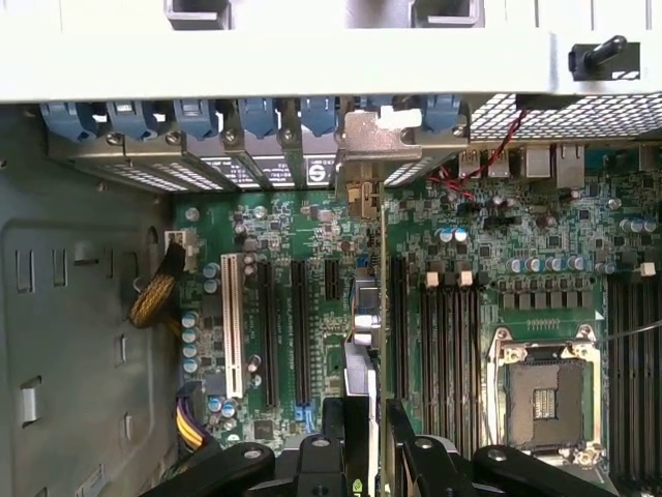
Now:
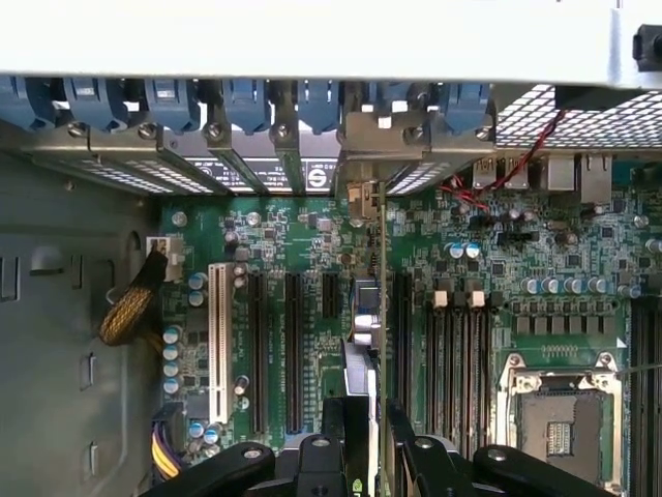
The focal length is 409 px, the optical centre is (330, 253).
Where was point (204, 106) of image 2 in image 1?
[221, 115]
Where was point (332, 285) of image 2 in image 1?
[334, 270]
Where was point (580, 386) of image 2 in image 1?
[562, 356]
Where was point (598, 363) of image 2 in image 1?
[578, 335]
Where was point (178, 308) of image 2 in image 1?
[194, 295]
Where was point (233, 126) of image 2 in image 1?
[246, 132]
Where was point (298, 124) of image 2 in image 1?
[301, 128]
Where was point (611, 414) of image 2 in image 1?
[591, 380]
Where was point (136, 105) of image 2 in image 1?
[162, 116]
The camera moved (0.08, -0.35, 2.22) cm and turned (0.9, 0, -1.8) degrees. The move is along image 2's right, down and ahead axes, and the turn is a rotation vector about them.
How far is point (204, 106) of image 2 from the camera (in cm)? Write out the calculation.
In image 1: (221, 115)
Lens distortion: small
Without the rotation = (221, 115) rotated by (-0.9, 0, 1.8) degrees = (226, 119)
Shift in x = 226 − 204 = 22 px
Pixels from centre = 226 − 330 = -104 px
Depth = (focal length × move right − pixels from centre × move ahead) / shift = (409 × 0.08 − (-104) × 2.22) / 22 = (32.72 − (-230.88)) / 22 = 263.6 / 22 = 12.0 cm
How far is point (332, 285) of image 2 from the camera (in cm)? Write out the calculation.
In image 1: (334, 270)
Lens distortion: small
Without the rotation = (334, 270) rotated by (-0.9, 0, 1.8) degrees = (333, 277)
Shift in y = 277 − 285 = -8 px, too small to triangulate
Depth ≈ 23.0 cm
